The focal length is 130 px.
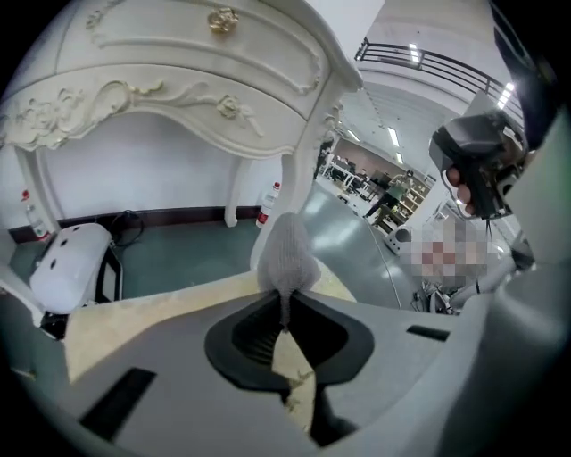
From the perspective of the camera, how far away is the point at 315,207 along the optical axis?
5.581ft

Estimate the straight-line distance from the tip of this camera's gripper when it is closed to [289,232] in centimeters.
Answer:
5.0

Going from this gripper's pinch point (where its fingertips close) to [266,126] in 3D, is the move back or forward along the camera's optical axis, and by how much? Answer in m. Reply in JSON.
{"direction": "forward", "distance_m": 0.063}

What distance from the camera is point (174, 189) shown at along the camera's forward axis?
0.492 meters

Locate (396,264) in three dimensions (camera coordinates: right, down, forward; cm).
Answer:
(142.5, 48.3, 140.8)

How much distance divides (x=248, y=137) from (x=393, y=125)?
16.211 feet

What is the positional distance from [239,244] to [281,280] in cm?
64.2

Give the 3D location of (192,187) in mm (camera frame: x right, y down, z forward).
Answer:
(-430, -182, 541)

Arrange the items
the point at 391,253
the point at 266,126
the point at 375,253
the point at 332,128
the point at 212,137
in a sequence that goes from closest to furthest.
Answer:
the point at 212,137
the point at 266,126
the point at 332,128
the point at 375,253
the point at 391,253

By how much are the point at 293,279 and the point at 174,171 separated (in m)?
0.640

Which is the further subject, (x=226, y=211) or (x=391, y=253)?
(x=391, y=253)

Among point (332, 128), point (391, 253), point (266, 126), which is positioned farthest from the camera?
point (391, 253)

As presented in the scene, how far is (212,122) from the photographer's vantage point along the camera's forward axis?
5.18 inches

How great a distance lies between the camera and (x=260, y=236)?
0.458m

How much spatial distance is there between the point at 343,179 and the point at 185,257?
18.968 feet

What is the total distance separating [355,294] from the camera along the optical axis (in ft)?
2.657

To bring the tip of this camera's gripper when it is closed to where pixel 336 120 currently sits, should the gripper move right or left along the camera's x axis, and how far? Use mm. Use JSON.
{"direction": "right", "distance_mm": 108}

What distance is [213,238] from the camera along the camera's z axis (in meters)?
0.651

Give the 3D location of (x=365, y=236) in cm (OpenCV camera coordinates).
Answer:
(107.9, 12.2, 166.1)

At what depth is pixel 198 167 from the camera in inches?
19.62

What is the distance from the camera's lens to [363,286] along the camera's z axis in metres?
0.892

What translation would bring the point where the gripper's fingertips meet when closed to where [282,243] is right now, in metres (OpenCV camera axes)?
(-0.010, -0.039, 0.006)

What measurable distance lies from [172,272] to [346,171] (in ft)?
19.456

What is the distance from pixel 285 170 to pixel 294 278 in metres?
0.280

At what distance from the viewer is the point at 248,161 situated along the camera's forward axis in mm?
536

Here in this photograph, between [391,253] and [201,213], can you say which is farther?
[391,253]
